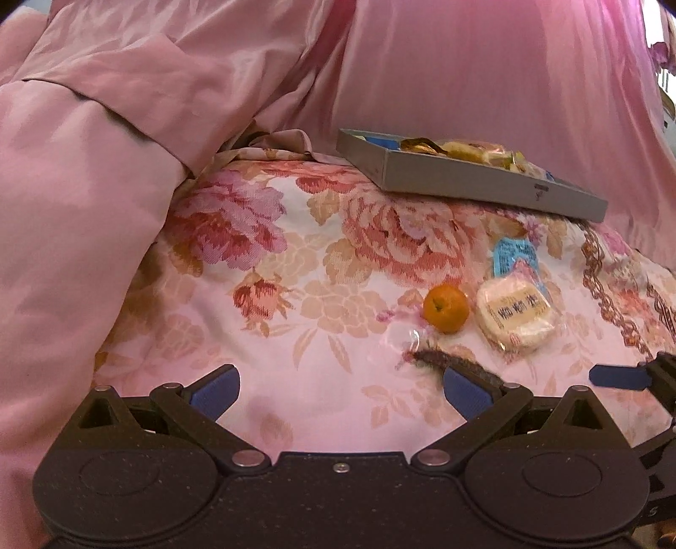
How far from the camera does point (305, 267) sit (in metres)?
0.250

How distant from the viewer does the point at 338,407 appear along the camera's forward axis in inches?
6.57

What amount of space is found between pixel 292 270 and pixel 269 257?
2.3 cm

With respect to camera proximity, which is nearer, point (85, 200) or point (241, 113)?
point (85, 200)

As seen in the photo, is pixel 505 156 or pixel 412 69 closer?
pixel 505 156

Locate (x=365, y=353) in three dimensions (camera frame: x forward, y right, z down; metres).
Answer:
(0.206, 0.016, 0.040)

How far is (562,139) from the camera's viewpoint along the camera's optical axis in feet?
1.689

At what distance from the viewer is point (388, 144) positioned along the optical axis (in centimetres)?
45.8

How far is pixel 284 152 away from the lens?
0.323 meters

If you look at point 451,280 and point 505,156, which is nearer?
point 451,280

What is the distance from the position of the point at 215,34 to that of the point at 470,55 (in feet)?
1.417

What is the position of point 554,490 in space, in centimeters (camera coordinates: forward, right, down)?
(4.1, 4.1, 3.8)

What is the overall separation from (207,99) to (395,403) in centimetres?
27.3

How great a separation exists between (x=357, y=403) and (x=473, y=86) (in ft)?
1.893

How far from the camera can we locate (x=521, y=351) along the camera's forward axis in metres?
0.218

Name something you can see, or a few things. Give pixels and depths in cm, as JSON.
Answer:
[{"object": "plain pink quilt", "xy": [85, 189], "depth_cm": 11.9}, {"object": "floral sheet", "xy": [295, 262], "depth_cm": 25.1}]

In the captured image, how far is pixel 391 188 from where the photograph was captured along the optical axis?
0.846 ft

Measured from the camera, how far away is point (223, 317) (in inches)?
8.44
